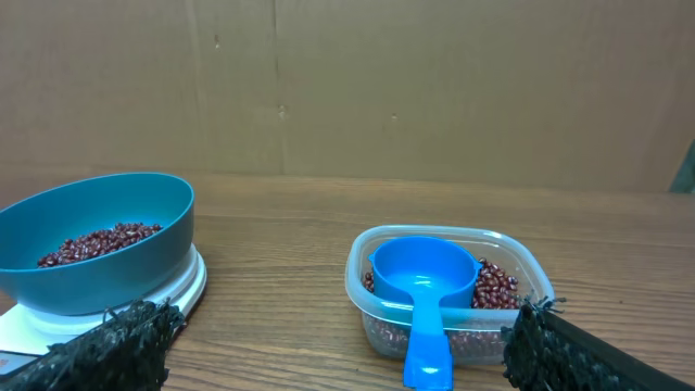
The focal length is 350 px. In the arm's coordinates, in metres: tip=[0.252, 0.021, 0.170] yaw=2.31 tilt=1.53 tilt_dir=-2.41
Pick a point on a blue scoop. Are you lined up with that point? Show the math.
Blue scoop: pixel (426, 269)
Spot straight below the gripper: below the image
Error right in the image ~ 0.079 m
Error up in the image ~ 0.199 m
Image right, in the arm's axes = (cos(yaw), sin(yaw)) = (cos(2.31), sin(2.31)) = (-0.674, 0.739)
Image up, in the arm's axes = (-sin(yaw), cos(yaw)) = (-0.739, -0.674)
Move = error right * image right + error up * image up = 0.079 * (-0.674, 0.739) + 0.199 * (-0.739, -0.674) = (-0.200, -0.076) m
Goal = tip + move = (0.252, 0.021) + (-0.200, -0.076) = (0.052, -0.055) m
Length of the move = sqrt((-0.200)**2 + (-0.076)**2) = 0.214 m
Lined up (within 0.02 m)? 0.214 >= 0.02, so no
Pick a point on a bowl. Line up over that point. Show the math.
Bowl: pixel (78, 288)
Spot straight below the gripper: below the image
Error right in the image ~ -0.197 m
Error up in the image ~ 0.130 m
Image right, in the arm's axes = (cos(yaw), sin(yaw)) = (cos(2.31), sin(2.31)) = (-0.674, 0.739)
Image up, in the arm's axes = (-sin(yaw), cos(yaw)) = (-0.739, -0.674)
Move = error right * image right + error up * image up = -0.197 * (-0.674, 0.739) + 0.130 * (-0.739, -0.674) = (0.037, -0.233) m
Goal = tip + move = (0.252, 0.021) + (0.037, -0.233) = (0.289, -0.212) m
Length of the move = sqrt(0.037**2 + (-0.233)**2) = 0.236 m
Lined up already (within 0.02 m)? 0.236 >= 0.02, so no
